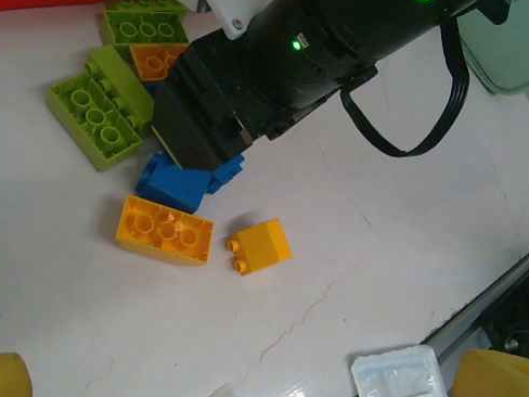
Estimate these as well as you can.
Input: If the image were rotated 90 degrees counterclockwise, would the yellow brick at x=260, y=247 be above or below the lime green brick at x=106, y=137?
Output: above
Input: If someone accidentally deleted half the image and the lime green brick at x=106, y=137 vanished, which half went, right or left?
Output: left
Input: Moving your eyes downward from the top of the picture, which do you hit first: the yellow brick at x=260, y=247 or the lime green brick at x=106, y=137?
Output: the lime green brick
